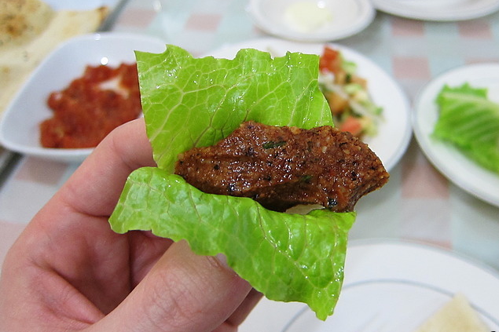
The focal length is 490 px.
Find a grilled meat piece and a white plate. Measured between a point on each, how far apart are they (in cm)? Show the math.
Grilled meat piece: at (285, 167), depth ≈ 20.6 cm
White plate: at (377, 91), depth ≈ 39.2 cm
Difference across the image ≈ 8.1 cm
Depth difference = 39.2 - 20.6 = 18.6 cm
Straight-line distance = sqrt(difference across the image^2 + depth difference^2) = sqrt(8.1^2 + 18.6^2) = 20.3 cm
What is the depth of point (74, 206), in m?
0.250
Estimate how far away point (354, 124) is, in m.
0.359
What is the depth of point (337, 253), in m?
0.195
